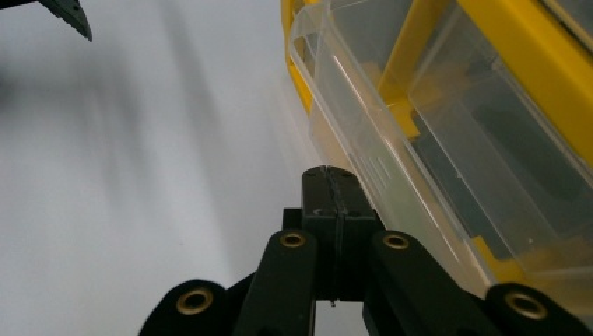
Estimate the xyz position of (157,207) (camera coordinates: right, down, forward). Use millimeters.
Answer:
(-127, 37, 278)

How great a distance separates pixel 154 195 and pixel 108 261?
2.60 inches

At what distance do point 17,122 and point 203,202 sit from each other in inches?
8.39

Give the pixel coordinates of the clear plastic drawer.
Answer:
(392, 132)

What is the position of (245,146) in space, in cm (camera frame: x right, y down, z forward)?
(-5.1, -2.1, 30.4)

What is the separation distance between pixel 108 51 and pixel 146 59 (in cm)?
4.6

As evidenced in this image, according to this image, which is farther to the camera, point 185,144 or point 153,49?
point 153,49

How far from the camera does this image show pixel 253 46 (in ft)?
1.159

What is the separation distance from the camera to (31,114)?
31.0 centimetres

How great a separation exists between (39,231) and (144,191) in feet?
0.305

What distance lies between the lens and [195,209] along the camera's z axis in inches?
10.95

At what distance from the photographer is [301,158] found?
0.987ft

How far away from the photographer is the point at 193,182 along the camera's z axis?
0.944 feet

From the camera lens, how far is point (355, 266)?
0.082 meters

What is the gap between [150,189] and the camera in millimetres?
284

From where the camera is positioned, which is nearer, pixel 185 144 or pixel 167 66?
pixel 185 144

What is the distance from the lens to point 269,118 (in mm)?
318
